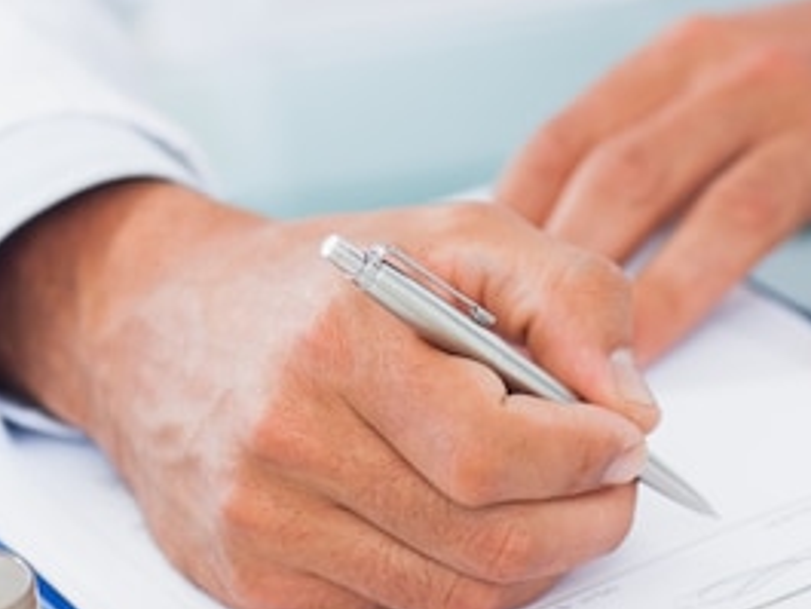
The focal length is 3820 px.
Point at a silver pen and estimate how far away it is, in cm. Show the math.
Location: (469, 335)
Edges: (328, 237), (711, 509)
Span in the image = sqrt((711 - 328)^2 + (509 - 237)^2) = 470 px
True span: about 11.9 cm
Depth = focal length * true span / span in the image = 3820 * 11.9 / 470 = 96.7 cm
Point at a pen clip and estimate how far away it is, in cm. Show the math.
Location: (433, 283)
Edges: (374, 249), (494, 322)
Span in the image = sqrt((494 - 374)^2 + (322 - 249)^2) = 140 px
True span: about 3.6 cm
Depth = focal length * true span / span in the image = 3820 * 3.6 / 140 = 98.2 cm
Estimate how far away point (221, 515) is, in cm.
99.0
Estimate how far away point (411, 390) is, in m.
0.964
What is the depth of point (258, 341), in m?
1.013
